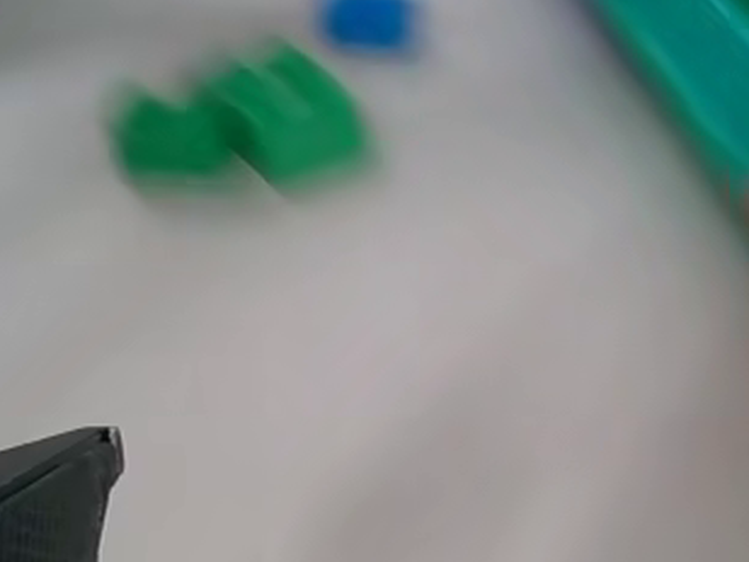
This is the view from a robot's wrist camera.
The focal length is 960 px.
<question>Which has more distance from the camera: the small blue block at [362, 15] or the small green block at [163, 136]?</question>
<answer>the small blue block</answer>
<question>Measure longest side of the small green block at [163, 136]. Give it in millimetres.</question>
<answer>30 millimetres</answer>
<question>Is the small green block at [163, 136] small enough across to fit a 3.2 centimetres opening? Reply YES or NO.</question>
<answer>YES</answer>
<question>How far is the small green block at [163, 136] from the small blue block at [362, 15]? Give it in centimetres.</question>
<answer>10 centimetres</answer>
